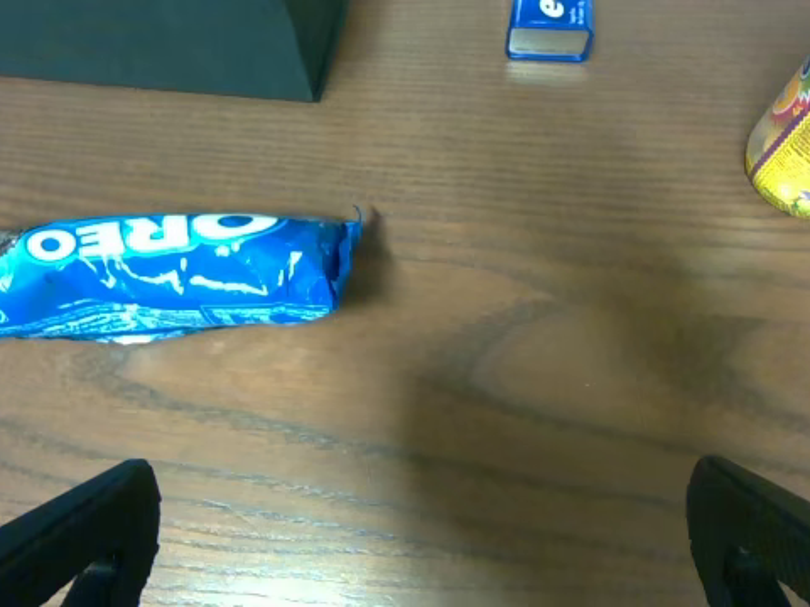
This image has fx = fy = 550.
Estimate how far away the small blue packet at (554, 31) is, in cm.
24.6
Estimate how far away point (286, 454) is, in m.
0.201
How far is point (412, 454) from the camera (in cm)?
19.8
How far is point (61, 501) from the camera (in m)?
0.077
